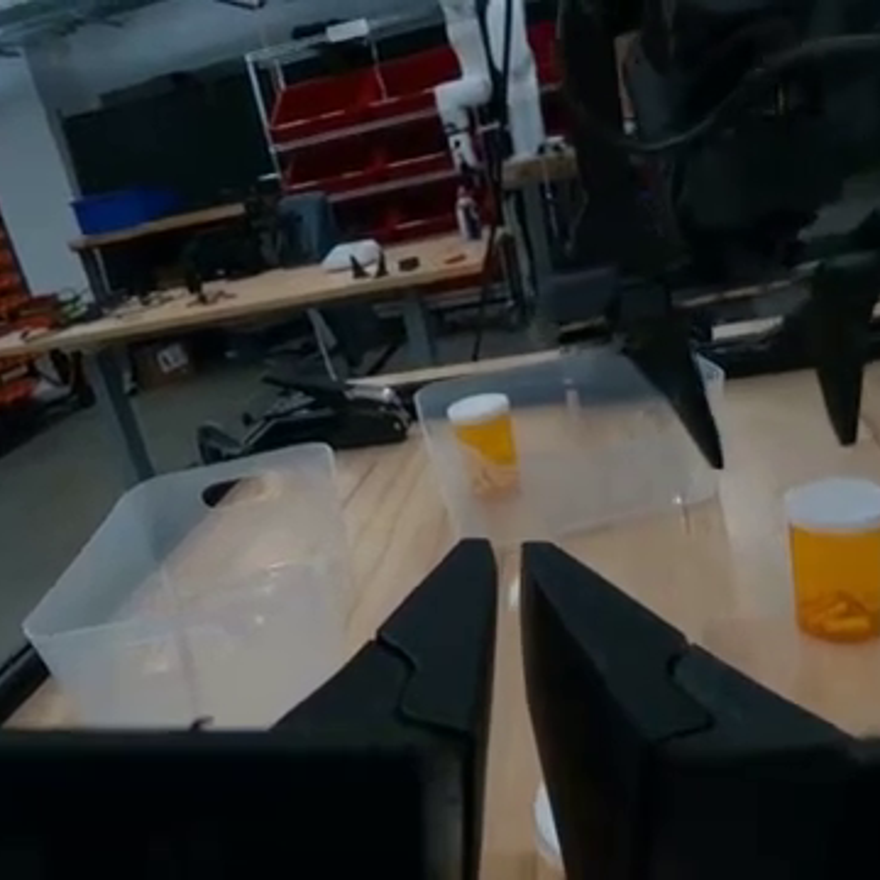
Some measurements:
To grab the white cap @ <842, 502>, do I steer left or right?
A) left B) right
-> B
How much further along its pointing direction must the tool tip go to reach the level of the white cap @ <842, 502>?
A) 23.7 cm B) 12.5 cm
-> A
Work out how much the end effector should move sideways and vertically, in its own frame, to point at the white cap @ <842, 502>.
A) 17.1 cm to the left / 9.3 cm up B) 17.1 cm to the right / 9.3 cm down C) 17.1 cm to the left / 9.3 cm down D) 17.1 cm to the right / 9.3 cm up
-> B
